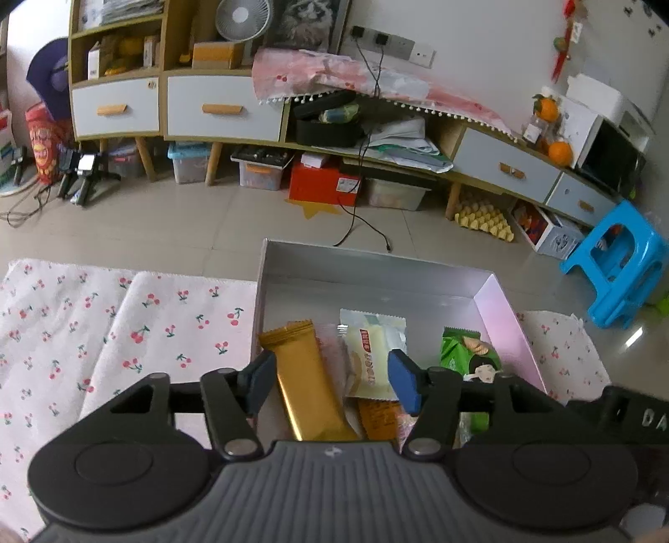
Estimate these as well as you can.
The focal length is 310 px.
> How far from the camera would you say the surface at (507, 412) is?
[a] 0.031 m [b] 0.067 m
[b] 0.067 m
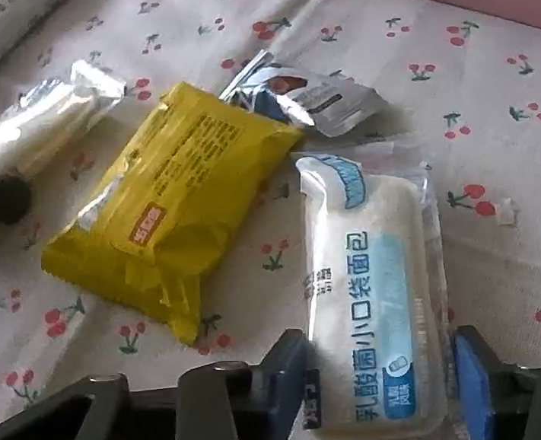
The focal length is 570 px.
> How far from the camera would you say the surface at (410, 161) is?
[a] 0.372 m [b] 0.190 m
[b] 0.190 m
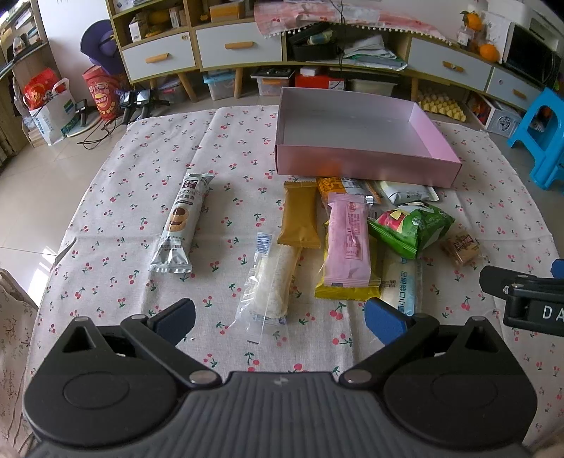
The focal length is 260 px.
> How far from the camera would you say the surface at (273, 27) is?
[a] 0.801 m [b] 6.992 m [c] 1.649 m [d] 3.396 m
[a] 0.801 m
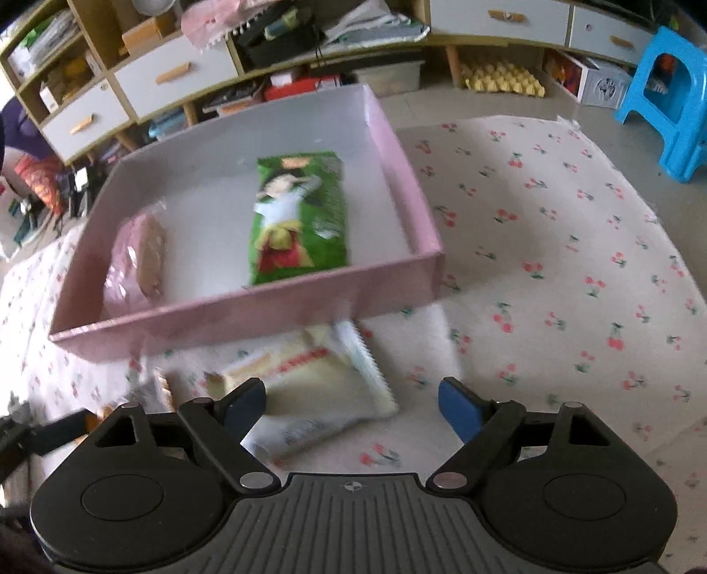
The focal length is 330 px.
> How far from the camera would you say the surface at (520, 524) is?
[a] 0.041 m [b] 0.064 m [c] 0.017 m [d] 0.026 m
[a] 0.041 m
